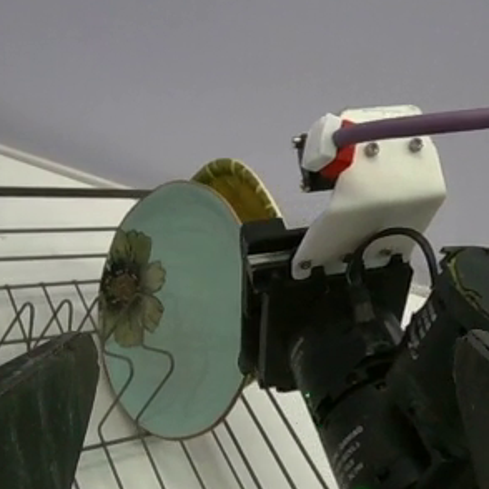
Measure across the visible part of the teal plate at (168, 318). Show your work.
Physical size ≈ 19.5 cm
Edge pixels: (168, 183), (172, 438)
Apparent size = √((172 - 168)² + (438 - 183)²) = 255 px
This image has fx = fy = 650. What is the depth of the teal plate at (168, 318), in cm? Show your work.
Depth = focal length · physical size / apparent size = 650 · 19.5 / 255 = 49.7 cm
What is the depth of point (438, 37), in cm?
68.6
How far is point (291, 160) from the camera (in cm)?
77.6
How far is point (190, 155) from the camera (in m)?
0.769
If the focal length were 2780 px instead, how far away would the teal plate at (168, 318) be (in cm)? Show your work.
Depth = focal length · physical size / apparent size = 2780 · 19.5 / 255 = 212.6 cm
